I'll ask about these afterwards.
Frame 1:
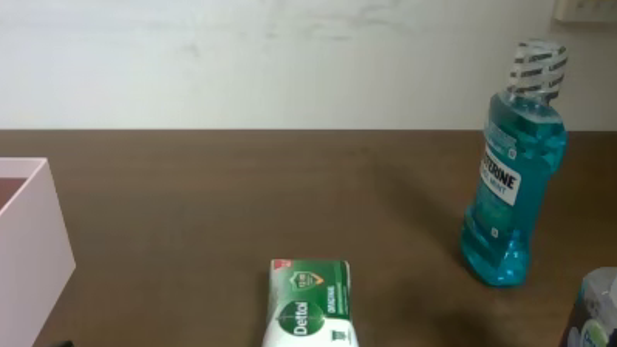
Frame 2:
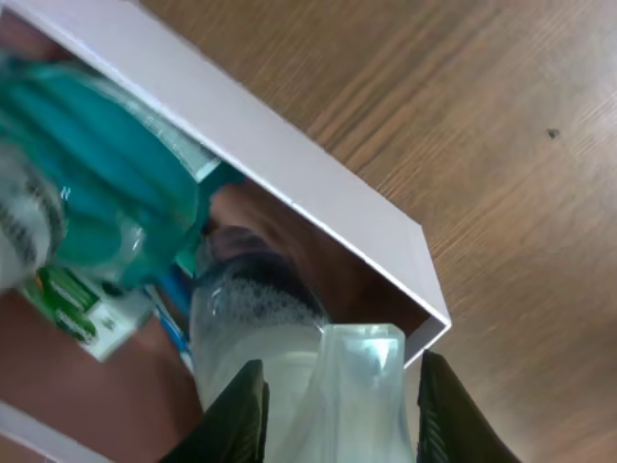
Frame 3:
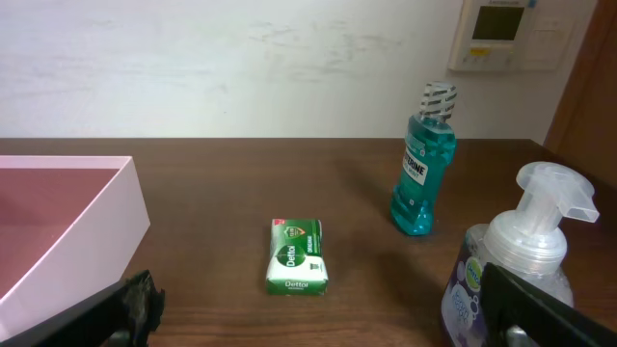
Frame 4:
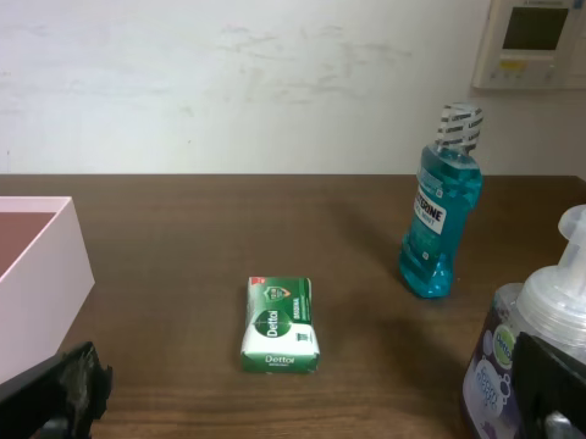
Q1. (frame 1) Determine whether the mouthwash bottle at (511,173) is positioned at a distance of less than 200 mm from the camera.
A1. No.

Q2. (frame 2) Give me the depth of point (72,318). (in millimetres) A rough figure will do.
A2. 246

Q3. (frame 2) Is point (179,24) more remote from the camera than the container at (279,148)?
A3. Yes.

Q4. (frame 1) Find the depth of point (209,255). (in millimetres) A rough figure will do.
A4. 399

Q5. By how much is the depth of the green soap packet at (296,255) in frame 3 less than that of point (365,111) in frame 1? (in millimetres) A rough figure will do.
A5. 329

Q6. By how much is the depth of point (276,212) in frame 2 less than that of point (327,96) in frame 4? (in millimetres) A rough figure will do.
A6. 337

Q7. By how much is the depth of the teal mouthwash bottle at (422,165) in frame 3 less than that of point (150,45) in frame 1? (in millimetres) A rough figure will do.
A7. 233

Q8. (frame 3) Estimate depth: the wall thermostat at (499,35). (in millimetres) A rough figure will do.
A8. 561

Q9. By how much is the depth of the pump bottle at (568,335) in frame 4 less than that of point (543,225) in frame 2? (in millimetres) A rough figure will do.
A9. 37

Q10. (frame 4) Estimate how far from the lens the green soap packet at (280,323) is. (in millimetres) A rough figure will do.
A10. 300

